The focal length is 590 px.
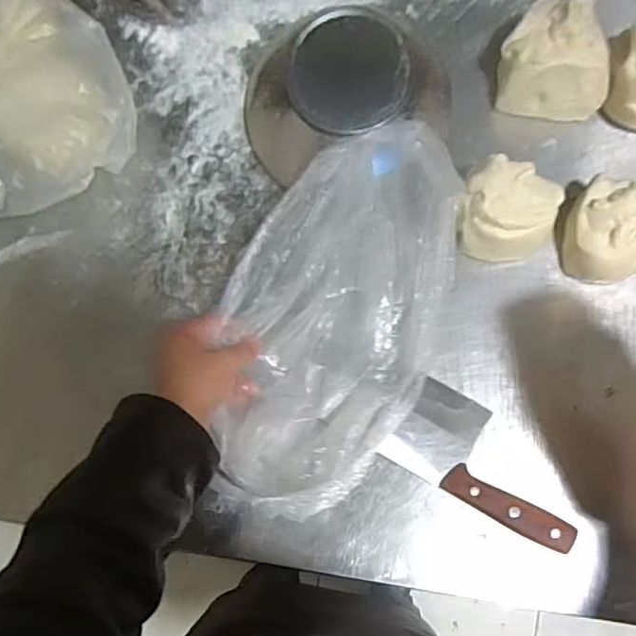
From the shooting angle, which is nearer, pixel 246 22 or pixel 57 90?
pixel 57 90

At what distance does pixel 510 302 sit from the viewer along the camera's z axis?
584mm

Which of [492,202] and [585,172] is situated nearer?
[492,202]

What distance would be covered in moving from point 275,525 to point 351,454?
0.349 ft

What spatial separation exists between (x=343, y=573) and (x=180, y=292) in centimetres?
31.3

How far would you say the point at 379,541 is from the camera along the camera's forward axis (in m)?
0.523

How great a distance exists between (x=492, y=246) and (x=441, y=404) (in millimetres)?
149

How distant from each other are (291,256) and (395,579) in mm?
312

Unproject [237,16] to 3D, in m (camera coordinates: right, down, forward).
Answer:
(-0.077, -0.276, 0.663)

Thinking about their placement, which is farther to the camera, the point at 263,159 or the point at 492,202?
the point at 263,159

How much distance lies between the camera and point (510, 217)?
0.554m

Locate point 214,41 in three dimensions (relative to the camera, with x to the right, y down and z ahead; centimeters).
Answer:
(-10.0, -25.2, 65.8)

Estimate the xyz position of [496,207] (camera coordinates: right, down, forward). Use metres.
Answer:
(0.157, -0.086, 0.552)

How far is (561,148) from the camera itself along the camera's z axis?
620 mm

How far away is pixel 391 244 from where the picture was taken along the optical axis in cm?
55.6

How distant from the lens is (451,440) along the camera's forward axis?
0.542 metres

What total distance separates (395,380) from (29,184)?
36.7 cm

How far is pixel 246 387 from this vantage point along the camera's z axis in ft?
1.712

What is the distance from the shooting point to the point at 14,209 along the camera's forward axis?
0.562 meters

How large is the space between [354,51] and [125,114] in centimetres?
21.4

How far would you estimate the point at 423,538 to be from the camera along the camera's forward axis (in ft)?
1.739
